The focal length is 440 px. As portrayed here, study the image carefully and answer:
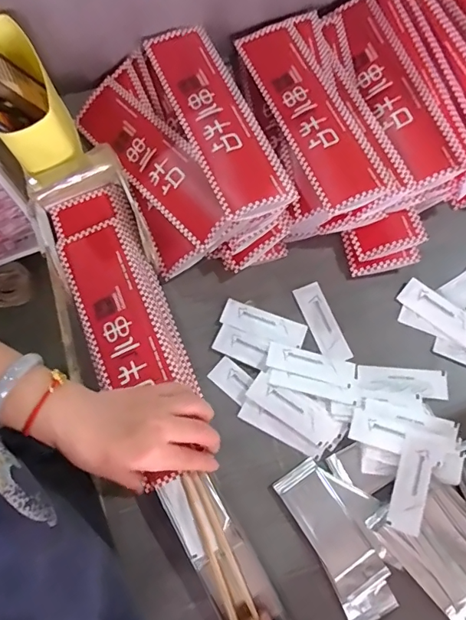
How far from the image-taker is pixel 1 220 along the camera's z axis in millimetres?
1096

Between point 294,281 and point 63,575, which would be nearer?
point 63,575

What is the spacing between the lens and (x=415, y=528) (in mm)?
406

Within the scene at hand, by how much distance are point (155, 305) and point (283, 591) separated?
304 mm

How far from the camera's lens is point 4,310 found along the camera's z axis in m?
1.159

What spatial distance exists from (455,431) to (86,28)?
0.591 m

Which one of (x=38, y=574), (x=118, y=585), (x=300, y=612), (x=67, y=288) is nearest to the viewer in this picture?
(x=38, y=574)

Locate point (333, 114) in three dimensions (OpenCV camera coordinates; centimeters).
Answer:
(11.1, -21.7, 48.9)

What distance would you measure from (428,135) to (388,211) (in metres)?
0.085

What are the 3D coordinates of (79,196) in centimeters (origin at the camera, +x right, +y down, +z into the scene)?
(-17.2, -12.8, 49.4)

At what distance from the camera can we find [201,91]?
19.04 inches

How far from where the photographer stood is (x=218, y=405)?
458 millimetres

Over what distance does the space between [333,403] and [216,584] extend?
0.199 metres

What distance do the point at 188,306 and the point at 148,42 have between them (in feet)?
1.056

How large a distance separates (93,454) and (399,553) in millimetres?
296

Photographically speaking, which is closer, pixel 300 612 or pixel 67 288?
pixel 300 612

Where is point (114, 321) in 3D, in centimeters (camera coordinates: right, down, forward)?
(-12.2, 1.1, 45.5)

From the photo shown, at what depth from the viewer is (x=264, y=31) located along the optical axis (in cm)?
55.4

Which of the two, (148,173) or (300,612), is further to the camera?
(148,173)

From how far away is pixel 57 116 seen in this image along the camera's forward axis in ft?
1.422

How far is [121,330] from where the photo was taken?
451 mm

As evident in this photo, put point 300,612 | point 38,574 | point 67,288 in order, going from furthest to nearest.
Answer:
1. point 67,288
2. point 300,612
3. point 38,574

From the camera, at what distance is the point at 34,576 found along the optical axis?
24.4 cm
